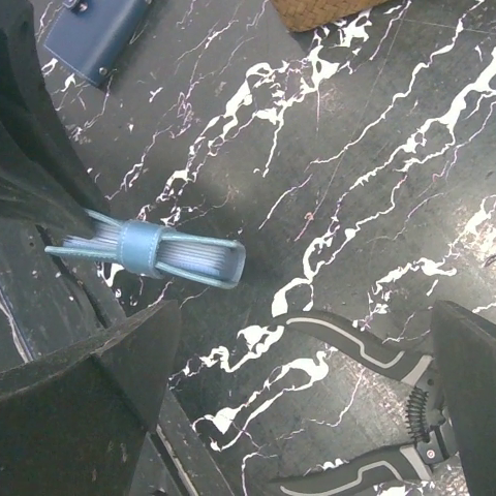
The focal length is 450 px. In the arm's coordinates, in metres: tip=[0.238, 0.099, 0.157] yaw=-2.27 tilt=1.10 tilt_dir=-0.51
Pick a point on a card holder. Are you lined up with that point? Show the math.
Card holder: pixel (94, 26)
Going straight down, the gripper lands at: (374, 321)
Gap right in the image ~ -0.231 m
Gap up in the image ~ 0.259 m
Image right, in the arm's axes = (cos(yaw), sin(yaw)) = (cos(-2.27), sin(-2.27)) = (-0.644, -0.765)
Image up, in the arm's axes = (-sin(yaw), cos(yaw)) = (0.765, -0.644)
Move = gap right * image right + gap up * image up = -0.231 * (-0.644, -0.765) + 0.259 * (0.765, -0.644) = (0.347, 0.010) m
Goal = tip + move = (0.238, 0.099) + (0.347, 0.010) = (0.585, 0.109) m
Length of the move = sqrt(0.347**2 + 0.010**2) = 0.347 m
Lined up (within 0.02 m)? 0.347 >= 0.02, so no
